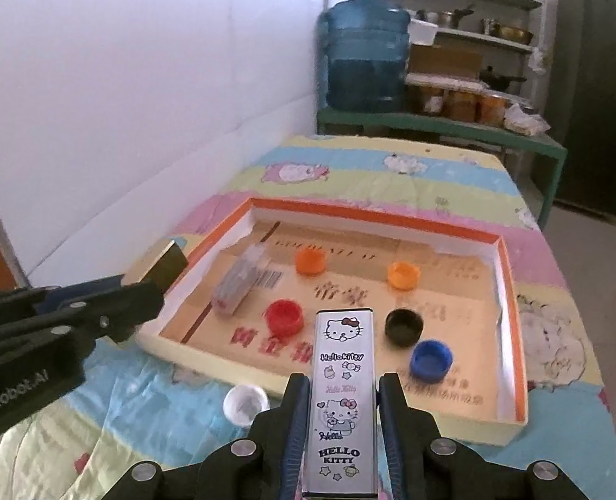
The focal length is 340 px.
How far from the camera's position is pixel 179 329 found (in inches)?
10.88

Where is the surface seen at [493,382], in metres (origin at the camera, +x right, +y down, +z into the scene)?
(0.137, 0.096, 0.206)

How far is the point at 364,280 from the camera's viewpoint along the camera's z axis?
30.7 cm

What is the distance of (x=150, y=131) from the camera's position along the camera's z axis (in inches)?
14.99

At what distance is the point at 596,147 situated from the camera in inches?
54.19

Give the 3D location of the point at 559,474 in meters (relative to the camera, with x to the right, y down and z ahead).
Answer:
(0.058, 0.051, 0.048)

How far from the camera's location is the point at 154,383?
229mm

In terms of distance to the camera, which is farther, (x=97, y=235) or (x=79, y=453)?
(x=97, y=235)

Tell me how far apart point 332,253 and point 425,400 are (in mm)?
189

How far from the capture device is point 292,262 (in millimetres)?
340

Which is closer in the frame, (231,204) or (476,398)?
(476,398)

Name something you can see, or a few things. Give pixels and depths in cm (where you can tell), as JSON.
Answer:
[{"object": "clear cap", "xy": [245, 403]}, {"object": "red cap", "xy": [284, 317], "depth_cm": 26.9}, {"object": "white Hello Kitty box", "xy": [340, 397], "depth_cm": 11.0}, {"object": "pastel cartoon bedspread", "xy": [407, 179], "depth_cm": 53.2}]

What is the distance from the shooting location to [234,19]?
1.604ft

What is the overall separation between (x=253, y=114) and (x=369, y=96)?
0.503 meters

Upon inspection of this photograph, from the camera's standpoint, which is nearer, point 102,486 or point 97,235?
point 102,486

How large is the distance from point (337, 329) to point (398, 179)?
44.9cm

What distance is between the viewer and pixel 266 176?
0.566 m

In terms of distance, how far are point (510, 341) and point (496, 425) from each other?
8.7 cm
